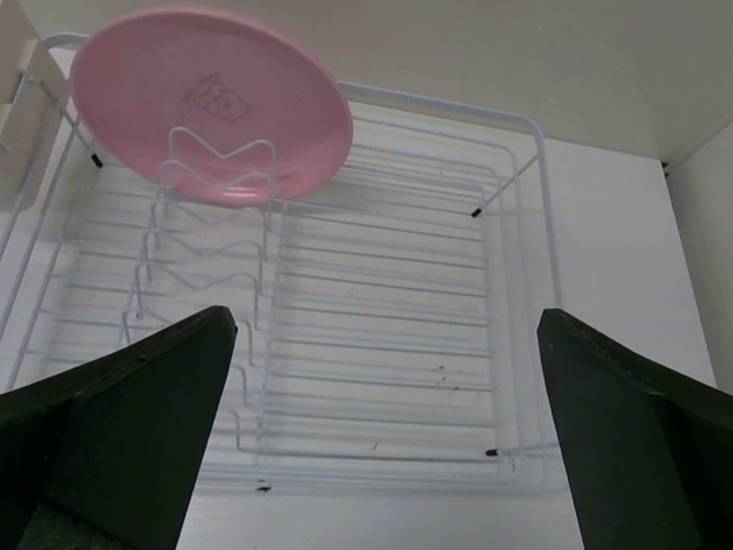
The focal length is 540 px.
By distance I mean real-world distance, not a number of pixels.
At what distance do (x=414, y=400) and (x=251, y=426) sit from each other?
13.3 cm

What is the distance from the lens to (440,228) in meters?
0.531

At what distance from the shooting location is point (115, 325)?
436 mm

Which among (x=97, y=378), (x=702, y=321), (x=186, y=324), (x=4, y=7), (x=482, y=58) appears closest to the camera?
(x=97, y=378)

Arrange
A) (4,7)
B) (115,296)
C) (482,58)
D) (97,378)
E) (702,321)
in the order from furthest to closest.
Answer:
(702,321)
(482,58)
(115,296)
(4,7)
(97,378)

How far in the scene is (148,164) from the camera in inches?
17.36

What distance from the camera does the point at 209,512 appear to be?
39.8cm

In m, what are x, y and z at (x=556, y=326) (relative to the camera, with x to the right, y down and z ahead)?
(0.047, 0.013, 0.131)

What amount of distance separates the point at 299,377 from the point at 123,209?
8.36 inches

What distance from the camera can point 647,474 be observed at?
7.8 centimetres

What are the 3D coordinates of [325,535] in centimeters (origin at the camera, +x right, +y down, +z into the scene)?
(-3.0, 19.2, 40.5)

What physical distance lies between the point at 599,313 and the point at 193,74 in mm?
428

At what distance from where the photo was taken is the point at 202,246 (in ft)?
1.564

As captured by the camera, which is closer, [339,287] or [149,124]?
[149,124]

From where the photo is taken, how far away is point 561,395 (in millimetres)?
126

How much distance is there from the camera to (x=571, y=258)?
1.803ft

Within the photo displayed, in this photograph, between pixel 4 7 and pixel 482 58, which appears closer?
pixel 4 7

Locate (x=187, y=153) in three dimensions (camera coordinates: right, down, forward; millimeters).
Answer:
(-143, -98, 436)

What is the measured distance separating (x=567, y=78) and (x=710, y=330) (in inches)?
12.74

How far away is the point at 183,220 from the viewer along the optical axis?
48.3 cm

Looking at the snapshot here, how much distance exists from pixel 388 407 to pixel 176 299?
0.644ft

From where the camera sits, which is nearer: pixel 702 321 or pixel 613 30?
pixel 613 30

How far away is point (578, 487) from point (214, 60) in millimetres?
337
